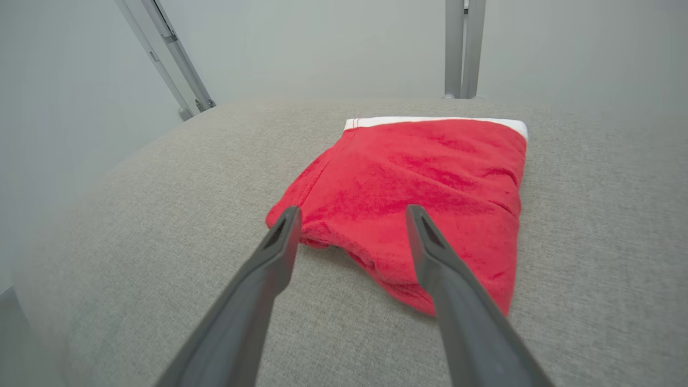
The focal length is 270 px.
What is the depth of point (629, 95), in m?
0.48
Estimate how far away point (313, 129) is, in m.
0.37
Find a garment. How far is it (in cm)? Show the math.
Pixel: (436, 163)
Edges: (279, 200), (518, 221)
Size in the image = √((518 − 279)² + (221 − 200)²) = 240 px
Actual size ≈ 16.0 cm
Distance from the camera = focal length × actual size ÷ size in the image = 270 × 16.0 ÷ 240 = 18.0 cm
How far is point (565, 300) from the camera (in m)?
0.15
